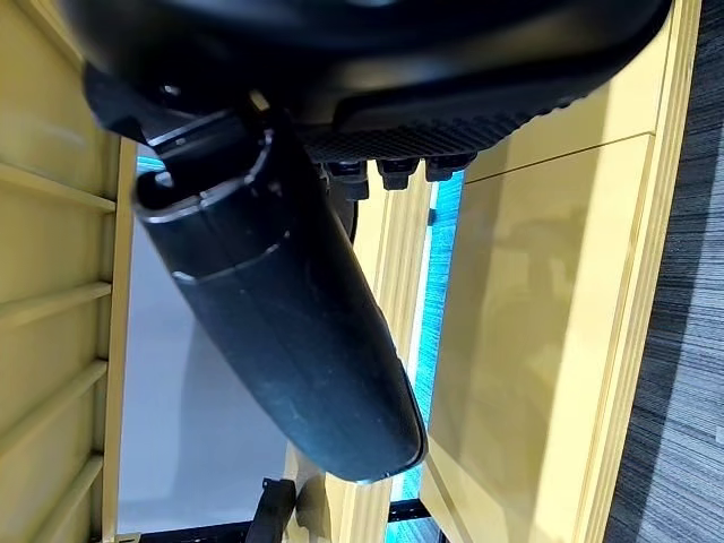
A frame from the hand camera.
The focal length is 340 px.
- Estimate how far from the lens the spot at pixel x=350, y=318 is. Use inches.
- About 2.6 inches from the camera.
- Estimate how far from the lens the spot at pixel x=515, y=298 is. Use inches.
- About 25.1 inches from the camera.
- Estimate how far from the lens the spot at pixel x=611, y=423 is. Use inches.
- About 17.6 inches from the camera.
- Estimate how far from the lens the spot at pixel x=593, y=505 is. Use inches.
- About 17.3 inches from the camera.
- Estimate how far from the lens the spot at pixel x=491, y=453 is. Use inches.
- About 25.0 inches from the camera.
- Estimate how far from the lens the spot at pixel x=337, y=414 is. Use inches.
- About 2.9 inches from the camera.
